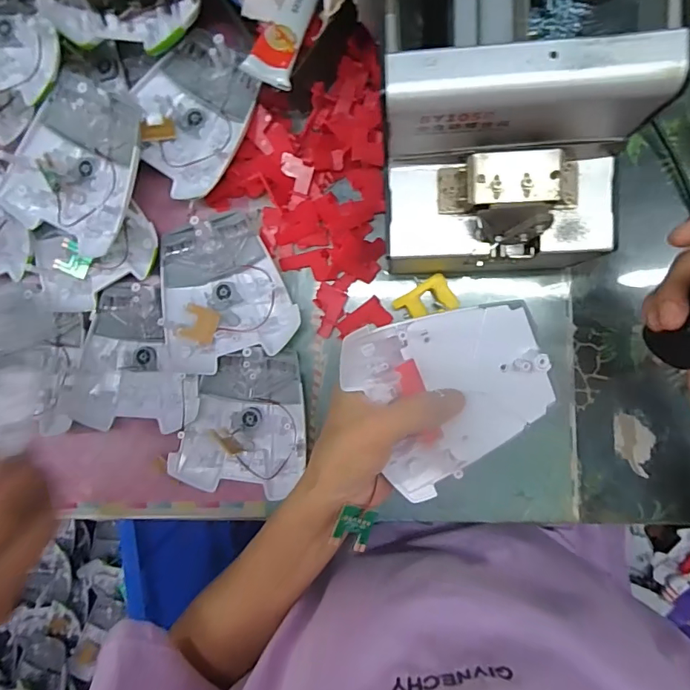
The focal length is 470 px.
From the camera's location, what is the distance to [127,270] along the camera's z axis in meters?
0.35

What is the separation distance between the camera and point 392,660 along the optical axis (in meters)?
0.24

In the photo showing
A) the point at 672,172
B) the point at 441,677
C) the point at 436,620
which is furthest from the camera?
the point at 672,172

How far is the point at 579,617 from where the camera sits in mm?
270

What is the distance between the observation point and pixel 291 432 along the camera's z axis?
34.9 centimetres

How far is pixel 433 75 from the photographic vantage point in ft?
0.66

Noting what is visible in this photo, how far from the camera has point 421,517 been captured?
0.35m

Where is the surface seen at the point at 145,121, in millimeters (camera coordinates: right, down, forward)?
(-148, -166, 350)

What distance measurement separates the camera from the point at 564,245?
0.26 metres

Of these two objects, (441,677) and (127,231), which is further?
(127,231)

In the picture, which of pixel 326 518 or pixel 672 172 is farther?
pixel 672 172

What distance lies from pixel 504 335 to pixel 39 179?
0.34m

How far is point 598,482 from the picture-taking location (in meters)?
0.34

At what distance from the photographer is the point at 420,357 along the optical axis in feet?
0.87

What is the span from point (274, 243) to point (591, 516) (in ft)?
1.00

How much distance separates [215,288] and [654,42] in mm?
285

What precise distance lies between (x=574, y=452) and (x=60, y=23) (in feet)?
1.51

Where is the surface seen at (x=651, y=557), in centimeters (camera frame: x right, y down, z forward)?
(42.3, 29.4, 65.4)

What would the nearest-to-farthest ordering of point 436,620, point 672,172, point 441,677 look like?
point 441,677
point 436,620
point 672,172

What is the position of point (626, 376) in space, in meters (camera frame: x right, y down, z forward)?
(0.201, 0.022, 0.337)

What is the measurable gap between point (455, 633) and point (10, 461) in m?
0.26

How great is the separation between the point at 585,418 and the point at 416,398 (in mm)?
157
